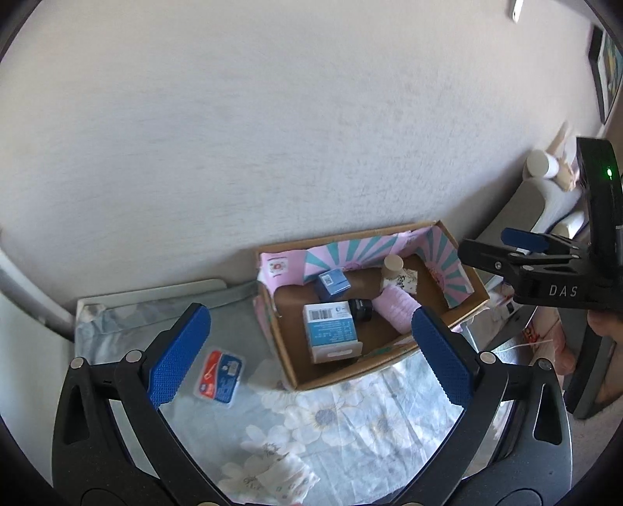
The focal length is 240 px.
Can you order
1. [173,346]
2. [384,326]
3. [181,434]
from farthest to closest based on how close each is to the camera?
[384,326], [181,434], [173,346]

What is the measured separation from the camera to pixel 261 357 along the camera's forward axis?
0.331 metres

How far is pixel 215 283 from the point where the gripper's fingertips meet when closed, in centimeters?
24.7

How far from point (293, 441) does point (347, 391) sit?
0.370 feet

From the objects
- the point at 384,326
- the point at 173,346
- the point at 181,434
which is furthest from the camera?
the point at 384,326

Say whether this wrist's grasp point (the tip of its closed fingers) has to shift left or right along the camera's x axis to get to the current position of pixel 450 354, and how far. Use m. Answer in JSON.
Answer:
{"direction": "right", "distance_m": 0.054}

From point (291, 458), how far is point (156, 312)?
0.977 ft

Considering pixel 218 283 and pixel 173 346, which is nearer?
pixel 173 346

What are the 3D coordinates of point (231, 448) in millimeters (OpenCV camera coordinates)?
(-110, 267, 237)

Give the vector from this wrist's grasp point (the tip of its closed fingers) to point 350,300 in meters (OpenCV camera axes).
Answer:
(0.061, 0.032, 0.226)

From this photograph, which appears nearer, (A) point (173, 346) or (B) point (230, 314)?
(A) point (173, 346)

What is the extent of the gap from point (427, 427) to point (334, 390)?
7.13 inches

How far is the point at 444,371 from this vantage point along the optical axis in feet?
0.249

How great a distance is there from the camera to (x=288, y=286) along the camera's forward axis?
1.245ft

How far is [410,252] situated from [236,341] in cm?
35.4

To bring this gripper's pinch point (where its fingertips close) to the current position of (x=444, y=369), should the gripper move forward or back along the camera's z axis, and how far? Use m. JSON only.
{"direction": "back", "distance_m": 0.054}

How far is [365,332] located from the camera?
349 mm

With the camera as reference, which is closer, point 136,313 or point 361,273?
point 136,313

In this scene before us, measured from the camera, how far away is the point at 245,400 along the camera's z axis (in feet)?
0.943

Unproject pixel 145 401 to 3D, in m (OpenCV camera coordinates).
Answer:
(-0.049, 0.043, 0.048)

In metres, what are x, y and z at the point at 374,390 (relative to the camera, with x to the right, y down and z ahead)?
(0.100, 0.208, 0.319)

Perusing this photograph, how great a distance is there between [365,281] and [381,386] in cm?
18.1

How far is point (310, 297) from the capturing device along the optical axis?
0.376 meters

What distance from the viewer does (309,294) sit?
379 millimetres

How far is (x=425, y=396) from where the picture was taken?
316 mm

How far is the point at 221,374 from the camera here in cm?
30.4
